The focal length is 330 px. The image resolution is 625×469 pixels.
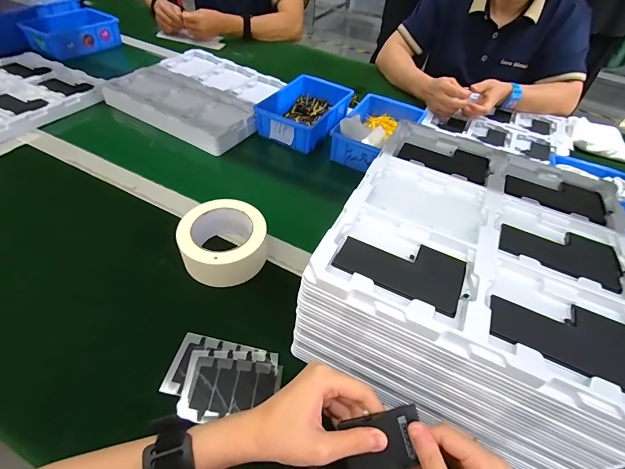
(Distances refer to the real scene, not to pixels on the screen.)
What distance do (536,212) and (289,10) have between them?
1001 mm

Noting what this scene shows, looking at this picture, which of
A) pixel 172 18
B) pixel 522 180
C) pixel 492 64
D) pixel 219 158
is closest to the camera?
pixel 522 180

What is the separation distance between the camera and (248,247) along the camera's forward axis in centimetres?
41.1

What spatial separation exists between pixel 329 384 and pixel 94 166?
0.537 meters

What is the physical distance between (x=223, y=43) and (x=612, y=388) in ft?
3.680

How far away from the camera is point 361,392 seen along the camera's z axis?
0.271 meters

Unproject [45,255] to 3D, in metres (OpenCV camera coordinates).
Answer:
(-0.355, 0.028, 0.445)

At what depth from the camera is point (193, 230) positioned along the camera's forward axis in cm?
43.5

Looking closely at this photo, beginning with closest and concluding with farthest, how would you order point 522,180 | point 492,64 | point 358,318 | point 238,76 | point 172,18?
point 358,318 < point 522,180 < point 238,76 < point 492,64 < point 172,18

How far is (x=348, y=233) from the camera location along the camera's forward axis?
316 mm

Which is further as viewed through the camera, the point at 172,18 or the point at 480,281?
the point at 172,18

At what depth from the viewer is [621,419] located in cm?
22.1

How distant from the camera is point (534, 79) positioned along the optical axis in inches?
33.67

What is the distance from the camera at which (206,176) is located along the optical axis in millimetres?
642

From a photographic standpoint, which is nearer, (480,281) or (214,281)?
(480,281)

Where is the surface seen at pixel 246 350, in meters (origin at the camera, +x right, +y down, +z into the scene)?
(-0.074, 0.129, 0.373)

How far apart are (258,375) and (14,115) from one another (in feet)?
2.167

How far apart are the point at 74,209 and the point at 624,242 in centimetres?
68.3

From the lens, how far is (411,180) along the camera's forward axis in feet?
1.266

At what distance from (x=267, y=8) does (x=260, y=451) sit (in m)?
1.272

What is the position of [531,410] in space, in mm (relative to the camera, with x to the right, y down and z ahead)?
(168, 135, 255)

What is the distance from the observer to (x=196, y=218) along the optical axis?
0.435 metres

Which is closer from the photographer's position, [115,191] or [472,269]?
[472,269]
